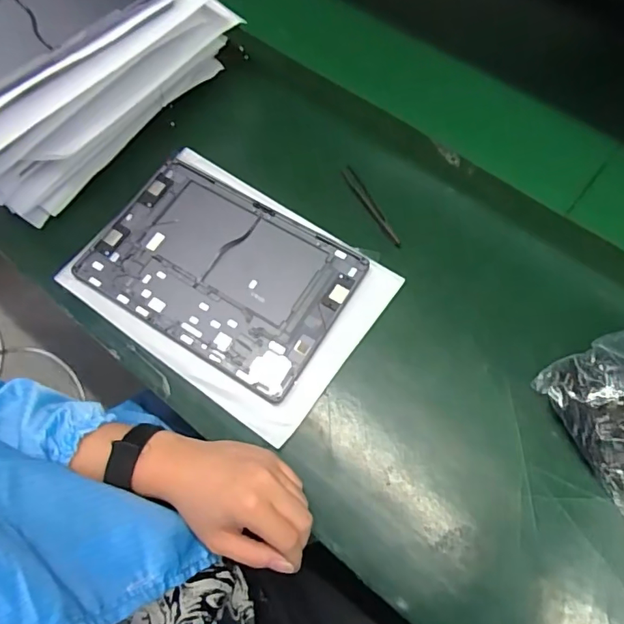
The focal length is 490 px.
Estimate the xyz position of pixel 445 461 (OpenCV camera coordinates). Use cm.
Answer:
(11.4, 12.7, 42.0)

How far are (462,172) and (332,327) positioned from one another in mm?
224

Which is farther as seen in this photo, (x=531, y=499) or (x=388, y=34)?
(x=388, y=34)

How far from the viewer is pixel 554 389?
1.381ft

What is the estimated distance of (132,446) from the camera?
389mm

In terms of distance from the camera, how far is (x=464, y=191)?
20.19 inches

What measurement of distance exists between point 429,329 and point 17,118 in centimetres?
42.2

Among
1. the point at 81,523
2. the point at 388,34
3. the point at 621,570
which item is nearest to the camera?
the point at 81,523

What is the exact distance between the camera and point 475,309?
1.550 ft

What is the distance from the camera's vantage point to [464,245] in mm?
490

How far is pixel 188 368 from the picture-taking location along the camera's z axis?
0.46 metres

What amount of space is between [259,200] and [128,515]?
32.1 cm

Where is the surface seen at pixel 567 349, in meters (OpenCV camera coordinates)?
(0.229, 0.034, 0.441)

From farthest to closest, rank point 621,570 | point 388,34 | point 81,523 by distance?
1. point 388,34
2. point 621,570
3. point 81,523

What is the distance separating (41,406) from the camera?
41.5cm

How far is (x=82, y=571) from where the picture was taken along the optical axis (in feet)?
1.00

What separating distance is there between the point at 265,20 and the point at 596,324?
52.4 centimetres

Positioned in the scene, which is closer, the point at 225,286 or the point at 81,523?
the point at 81,523

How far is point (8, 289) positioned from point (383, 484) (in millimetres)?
1244

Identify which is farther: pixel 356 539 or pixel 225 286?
pixel 225 286

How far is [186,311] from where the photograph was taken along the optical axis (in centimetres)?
48.0

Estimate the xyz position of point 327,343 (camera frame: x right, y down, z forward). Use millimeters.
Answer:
(15, 29, 458)

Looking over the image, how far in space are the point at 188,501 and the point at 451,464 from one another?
0.714ft
